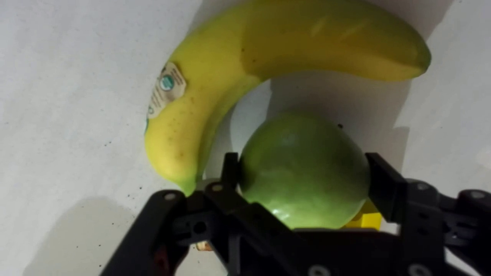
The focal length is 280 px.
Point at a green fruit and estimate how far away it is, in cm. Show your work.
Location: (303, 180)
Endpoints: (241, 169), (368, 170)
Apparent size = √((368 - 241)² + (170 - 169)²) = 127 px
Physical size ≈ 6.7 cm
Distance = focal length · physical size / apparent size = 280 · 6.7 / 127 = 14.8 cm
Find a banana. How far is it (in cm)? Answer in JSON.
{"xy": [230, 50], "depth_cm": 13.7}
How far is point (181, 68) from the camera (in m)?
0.139
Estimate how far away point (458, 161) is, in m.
0.221
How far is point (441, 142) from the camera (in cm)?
21.3
